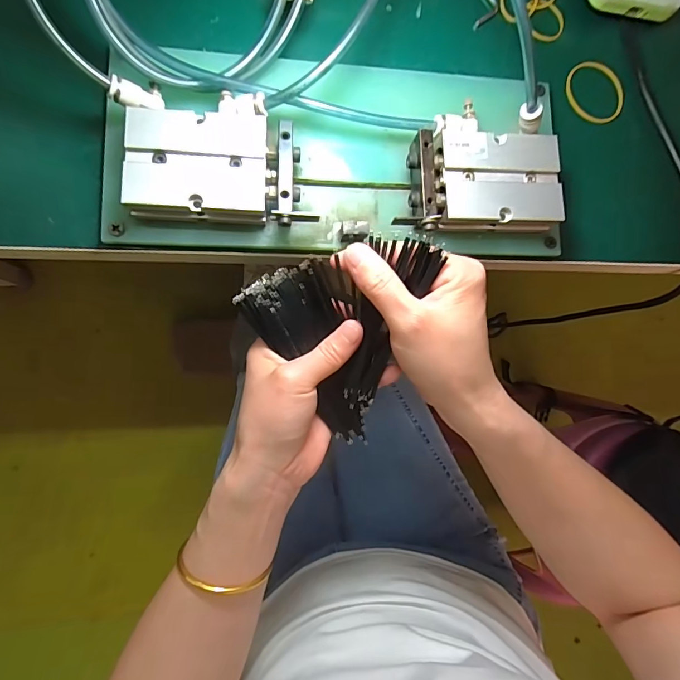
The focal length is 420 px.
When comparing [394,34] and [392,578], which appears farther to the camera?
[392,578]

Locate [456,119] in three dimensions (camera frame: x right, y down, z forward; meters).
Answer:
(0.070, -0.133, 0.251)

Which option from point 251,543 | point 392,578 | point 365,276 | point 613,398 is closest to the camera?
point 365,276

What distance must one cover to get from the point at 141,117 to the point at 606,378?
135.3cm

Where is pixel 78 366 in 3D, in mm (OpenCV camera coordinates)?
(-591, 60, 941)

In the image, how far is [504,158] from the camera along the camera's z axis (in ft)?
0.82

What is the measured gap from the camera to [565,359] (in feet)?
4.00

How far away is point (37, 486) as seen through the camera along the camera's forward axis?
89.0 centimetres

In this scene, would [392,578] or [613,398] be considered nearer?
[392,578]

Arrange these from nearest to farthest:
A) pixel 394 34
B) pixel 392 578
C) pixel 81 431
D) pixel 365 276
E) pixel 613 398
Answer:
pixel 365 276 < pixel 394 34 < pixel 392 578 < pixel 81 431 < pixel 613 398

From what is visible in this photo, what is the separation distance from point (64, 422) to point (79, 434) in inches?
1.64

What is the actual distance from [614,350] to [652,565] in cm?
110.4

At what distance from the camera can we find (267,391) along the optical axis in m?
0.23

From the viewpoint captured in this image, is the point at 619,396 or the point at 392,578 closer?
the point at 392,578

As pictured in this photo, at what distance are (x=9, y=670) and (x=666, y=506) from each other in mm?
1211

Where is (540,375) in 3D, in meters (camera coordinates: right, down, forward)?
(0.609, 0.109, 1.263)

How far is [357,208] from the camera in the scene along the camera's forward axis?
25.3 centimetres

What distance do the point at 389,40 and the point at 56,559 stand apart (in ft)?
3.61

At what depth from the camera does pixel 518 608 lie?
39.8 cm

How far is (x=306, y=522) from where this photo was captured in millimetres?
491

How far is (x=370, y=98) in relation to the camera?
26.0 centimetres

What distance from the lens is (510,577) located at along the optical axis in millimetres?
435

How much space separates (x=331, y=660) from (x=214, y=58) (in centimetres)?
39.4
